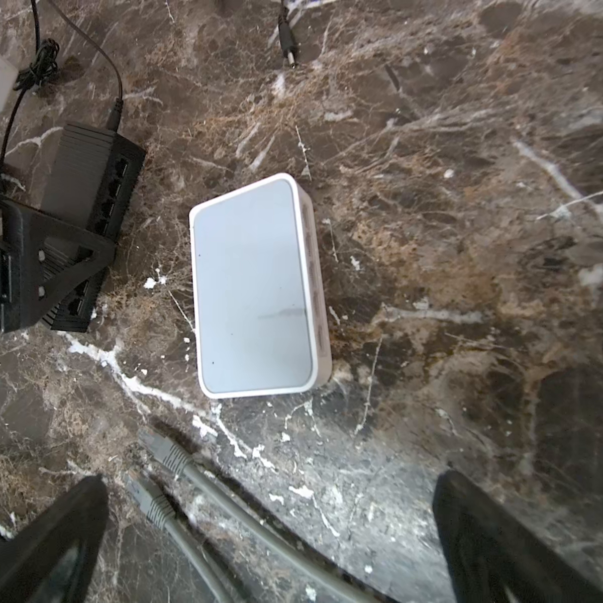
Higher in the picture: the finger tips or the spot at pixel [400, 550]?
The finger tips
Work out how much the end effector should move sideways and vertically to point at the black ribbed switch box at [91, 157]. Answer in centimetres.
Left: 12.9 centimeters; up: 6.3 centimeters
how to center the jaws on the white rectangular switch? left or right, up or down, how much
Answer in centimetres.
Left: 0.8 centimeters; up: 1.5 centimeters
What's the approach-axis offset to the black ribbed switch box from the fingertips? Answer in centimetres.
20.1 centimeters
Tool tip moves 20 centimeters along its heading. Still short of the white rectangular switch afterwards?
No
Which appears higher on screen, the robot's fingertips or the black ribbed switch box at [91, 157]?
The black ribbed switch box at [91, 157]
